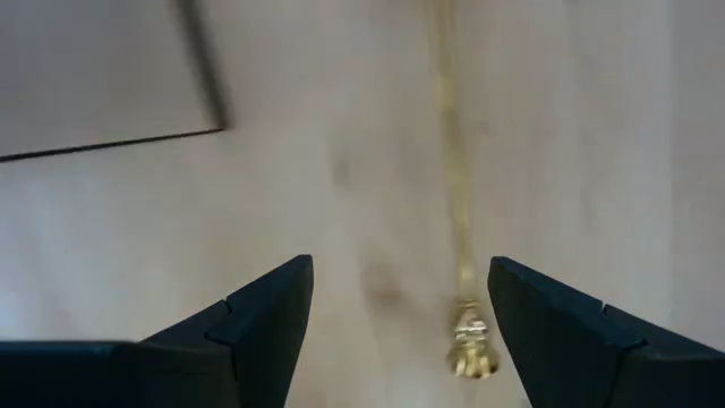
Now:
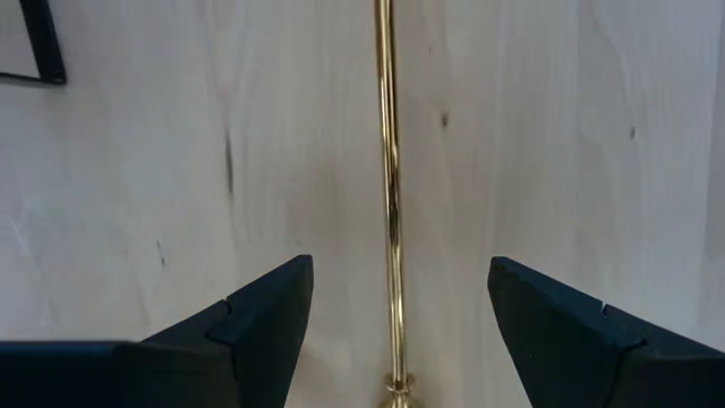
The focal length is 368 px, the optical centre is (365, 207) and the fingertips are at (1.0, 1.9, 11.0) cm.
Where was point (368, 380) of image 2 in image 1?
[443, 306]
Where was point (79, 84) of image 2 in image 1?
[241, 127]
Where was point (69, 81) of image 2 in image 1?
[233, 126]
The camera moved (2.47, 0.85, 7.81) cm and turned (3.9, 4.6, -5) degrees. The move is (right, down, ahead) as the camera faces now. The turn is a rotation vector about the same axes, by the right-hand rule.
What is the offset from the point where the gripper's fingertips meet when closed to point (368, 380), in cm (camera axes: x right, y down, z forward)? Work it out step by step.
Same point in image 1: (443, 306)
Lens distortion: small
Corrected for the turn = (443, 306) rotated by (-3.9, -4.6, 5) degrees = (404, 337)
Shift in y = 337 - 380 = -43 px
Pixels from centre = 337 - 207 = 130 px
Depth = (focal length × move down - pixels from centre × move ahead) / shift = (368 × 0.85 - 130 × 7.81) / (-43) = (312.8 - 1015.3) / (-43) = -702.5 / (-43) = 16.3 cm
Right of the camera = (x - centre x) × depth / focal length = (368 - 365) × 16.3 / 368 = 0.1 cm
Down from the camera = (y - centre y) × depth / focal length = (380 - 207) × 16.3 / 368 = 7.7 cm
Offset = (right, down, depth) - fingertips = (0.1, 7.7, 16.3) - (1.0, 1.9, 11.0) = (-0.9, 5.8, 5.3) cm
Between the fingers? no
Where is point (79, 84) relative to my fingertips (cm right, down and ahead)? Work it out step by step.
Same point in image 1: (241, 127)
Lens distortion: small
Corrected for the turn = (241, 127) rotated by (-3.9, -4.6, 5) degrees = (216, 139)
Shift in x = 216 - 79 = 137 px
Pixels from centre = 216 - 365 = -149 px
Depth = (focal length × move right - pixels from centre × move ahead) / shift = (368 × 2.47 - (-149) × 7.81) / 137 = (908.96 - (-1163.69)) / 137 = 2072.65 / 137 = 15.1 cm
Right of the camera ≈ -11.9 cm
Down from the camera ≈ -5.1 cm
Offset = (right, down, depth) - fingertips = (-11.9, -5.1, 15.1) - (1.0, 1.9, 11.0) = (-12.9, -7.0, 4.1) cm
Between the fingers? no
